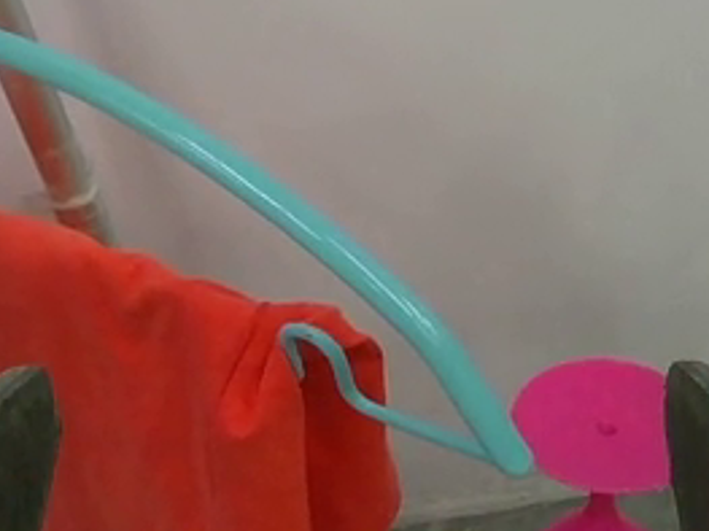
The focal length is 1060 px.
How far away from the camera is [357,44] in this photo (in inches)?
20.83

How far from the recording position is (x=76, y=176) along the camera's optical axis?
1.473ft

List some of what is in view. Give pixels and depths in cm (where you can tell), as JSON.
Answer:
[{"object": "red cloth", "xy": [101, 411], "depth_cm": 37.3}, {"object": "teal hanger", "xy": [168, 128]}]

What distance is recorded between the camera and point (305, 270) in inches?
24.07

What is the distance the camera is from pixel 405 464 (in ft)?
2.355

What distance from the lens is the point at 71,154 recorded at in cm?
44.4

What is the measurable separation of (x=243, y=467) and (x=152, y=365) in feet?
0.157

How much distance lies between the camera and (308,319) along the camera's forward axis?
314 mm

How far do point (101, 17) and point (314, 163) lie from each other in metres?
0.133

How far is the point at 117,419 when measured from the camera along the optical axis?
1.210 feet

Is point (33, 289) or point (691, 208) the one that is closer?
point (33, 289)

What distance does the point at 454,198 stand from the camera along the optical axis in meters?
0.588

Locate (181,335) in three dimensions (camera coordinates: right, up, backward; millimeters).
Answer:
(-54, -22, -329)

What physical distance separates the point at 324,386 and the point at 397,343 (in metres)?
0.316

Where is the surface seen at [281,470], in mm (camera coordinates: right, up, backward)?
(-22, -63, -326)

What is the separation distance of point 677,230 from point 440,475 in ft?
0.777

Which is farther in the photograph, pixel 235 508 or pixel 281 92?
pixel 281 92

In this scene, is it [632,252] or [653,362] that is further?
[653,362]
